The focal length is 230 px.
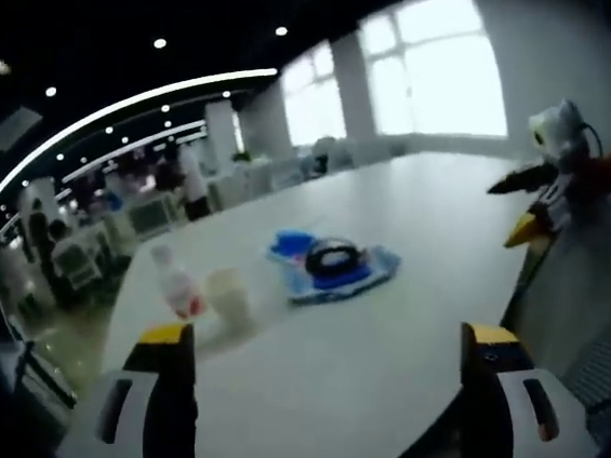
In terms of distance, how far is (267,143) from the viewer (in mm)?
5541

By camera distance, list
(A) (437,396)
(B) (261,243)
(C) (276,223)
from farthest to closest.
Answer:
(C) (276,223) → (B) (261,243) → (A) (437,396)

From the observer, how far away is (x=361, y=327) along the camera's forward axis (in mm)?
304

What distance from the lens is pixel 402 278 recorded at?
0.384m

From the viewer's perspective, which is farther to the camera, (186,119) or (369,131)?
(186,119)

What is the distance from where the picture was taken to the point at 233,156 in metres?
3.603

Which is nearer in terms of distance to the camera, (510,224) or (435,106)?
(510,224)

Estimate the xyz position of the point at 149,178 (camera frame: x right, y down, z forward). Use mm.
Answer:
(-2194, -696, 2621)

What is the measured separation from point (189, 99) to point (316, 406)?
226.93 inches

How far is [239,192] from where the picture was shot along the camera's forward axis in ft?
10.458

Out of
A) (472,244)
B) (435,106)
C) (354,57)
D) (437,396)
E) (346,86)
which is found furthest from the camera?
(346,86)

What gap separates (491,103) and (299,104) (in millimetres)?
3524

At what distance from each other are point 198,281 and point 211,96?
5.570 m

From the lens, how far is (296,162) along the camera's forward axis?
2.837 metres

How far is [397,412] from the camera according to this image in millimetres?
170

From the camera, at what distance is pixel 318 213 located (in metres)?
0.800

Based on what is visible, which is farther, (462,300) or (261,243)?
(261,243)

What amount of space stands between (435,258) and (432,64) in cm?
259.5

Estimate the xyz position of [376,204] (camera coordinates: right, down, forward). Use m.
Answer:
(0.249, -0.086, 0.775)

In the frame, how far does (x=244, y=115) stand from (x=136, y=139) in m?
3.205

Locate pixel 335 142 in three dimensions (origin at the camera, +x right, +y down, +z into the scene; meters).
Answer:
(0.394, -1.177, 2.931)

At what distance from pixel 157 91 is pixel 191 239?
12.648ft

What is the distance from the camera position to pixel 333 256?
0.488 meters
